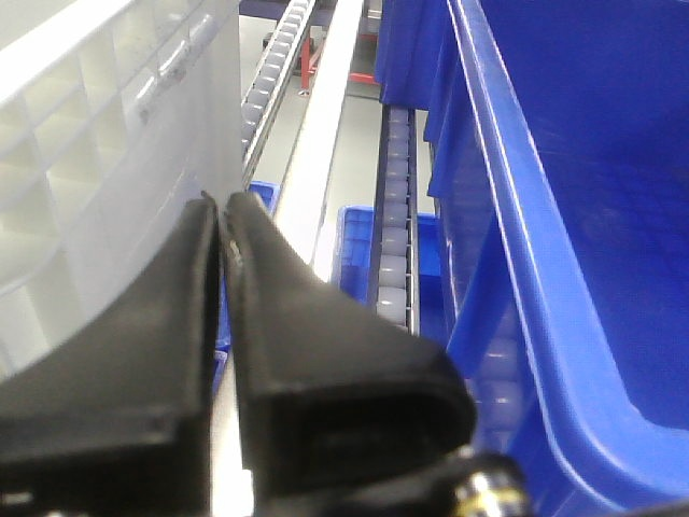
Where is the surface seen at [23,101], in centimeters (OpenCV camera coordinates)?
(-8.4, -3.6, 14.0)

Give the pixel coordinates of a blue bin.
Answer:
(571, 217)

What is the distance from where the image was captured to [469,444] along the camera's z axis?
0.066 meters

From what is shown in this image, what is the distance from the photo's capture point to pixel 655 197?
0.502 metres

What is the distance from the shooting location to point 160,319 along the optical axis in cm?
7.4

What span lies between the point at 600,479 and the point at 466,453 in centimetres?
8.5

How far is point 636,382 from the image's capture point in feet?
1.164

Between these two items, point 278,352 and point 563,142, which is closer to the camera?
point 278,352

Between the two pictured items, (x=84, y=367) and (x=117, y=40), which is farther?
(x=117, y=40)

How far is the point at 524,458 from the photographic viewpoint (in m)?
0.170

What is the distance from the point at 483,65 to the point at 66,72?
0.202 metres

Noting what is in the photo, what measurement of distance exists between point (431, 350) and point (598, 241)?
1.443 ft

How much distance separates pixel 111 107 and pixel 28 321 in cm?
7.9

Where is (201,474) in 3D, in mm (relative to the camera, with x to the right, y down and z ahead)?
(-17, 27, 63)

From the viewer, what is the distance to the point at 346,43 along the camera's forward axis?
0.625 m

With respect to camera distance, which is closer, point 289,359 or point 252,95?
point 289,359

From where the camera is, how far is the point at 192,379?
0.199 feet

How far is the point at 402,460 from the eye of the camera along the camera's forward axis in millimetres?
62
